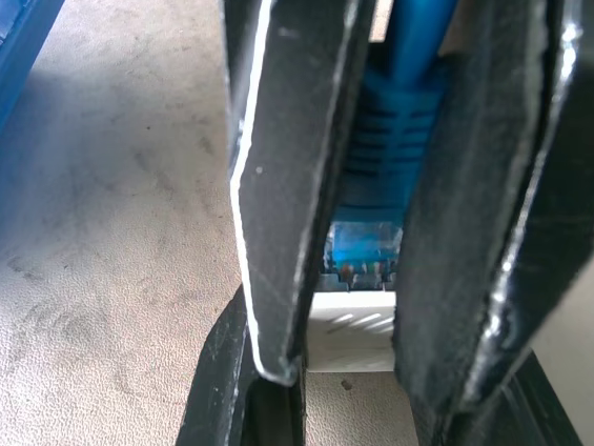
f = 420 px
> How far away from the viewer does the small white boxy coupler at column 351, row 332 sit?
approximately 8.2 centimetres
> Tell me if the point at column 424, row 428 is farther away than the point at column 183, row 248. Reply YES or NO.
NO
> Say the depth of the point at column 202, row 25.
approximately 16.6 centimetres
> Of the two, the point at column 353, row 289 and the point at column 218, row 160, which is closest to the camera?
the point at column 353, row 289
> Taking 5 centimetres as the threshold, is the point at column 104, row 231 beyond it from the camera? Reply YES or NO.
YES
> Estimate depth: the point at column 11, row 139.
approximately 13.0 centimetres
